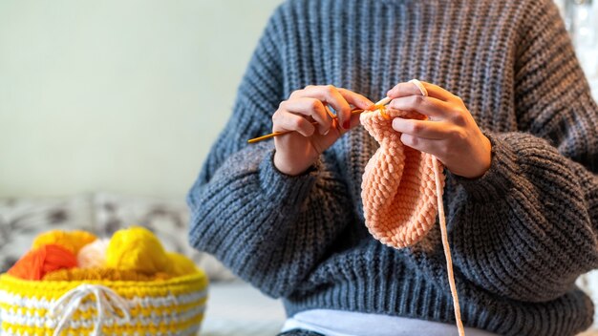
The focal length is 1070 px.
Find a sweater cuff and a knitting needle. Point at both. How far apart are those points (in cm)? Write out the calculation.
Sweater cuff: pixel (493, 174), depth ≈ 115.7 cm
Knitting needle: pixel (330, 114), depth ≈ 118.6 cm
Gap across the image ≈ 18.8 cm
Depth gap = 118.6 − 115.7 = 2.9 cm
Distance = √(gap across the image² + depth gap²) = √(18.8² + 2.9²) = 19.0 cm
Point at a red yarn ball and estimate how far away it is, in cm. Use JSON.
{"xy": [43, 262], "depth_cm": 142.4}
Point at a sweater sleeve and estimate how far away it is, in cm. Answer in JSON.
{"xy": [265, 196], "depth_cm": 128.6}
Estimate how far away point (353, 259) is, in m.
1.309
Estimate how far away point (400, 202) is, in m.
1.183
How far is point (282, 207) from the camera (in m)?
1.282
